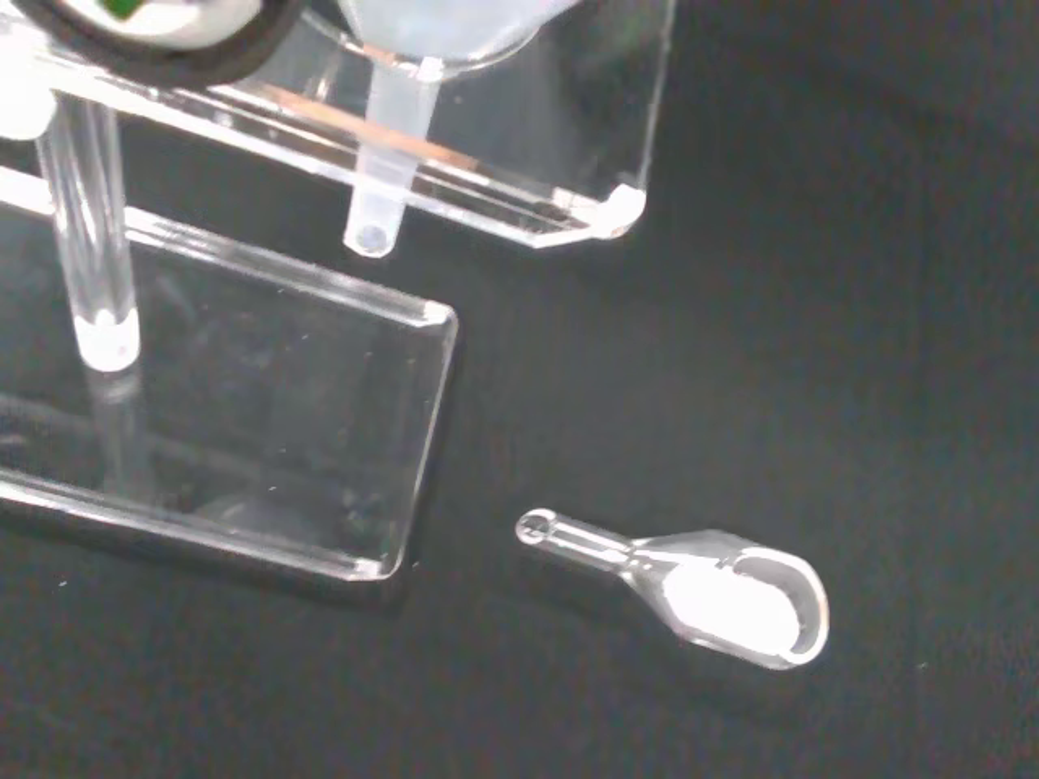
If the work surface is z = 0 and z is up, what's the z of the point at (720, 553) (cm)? 1.9cm
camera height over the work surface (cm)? 30.2cm
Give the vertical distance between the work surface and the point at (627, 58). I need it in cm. 18.9cm
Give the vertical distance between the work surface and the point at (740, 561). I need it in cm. 1.6cm
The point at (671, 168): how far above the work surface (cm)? 0.0cm
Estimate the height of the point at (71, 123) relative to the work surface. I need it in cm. 12.2cm
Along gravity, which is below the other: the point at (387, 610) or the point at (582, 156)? The point at (387, 610)
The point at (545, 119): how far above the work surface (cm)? 18.7cm
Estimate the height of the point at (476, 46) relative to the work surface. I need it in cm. 19.5cm
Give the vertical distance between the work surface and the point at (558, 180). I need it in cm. 18.5cm
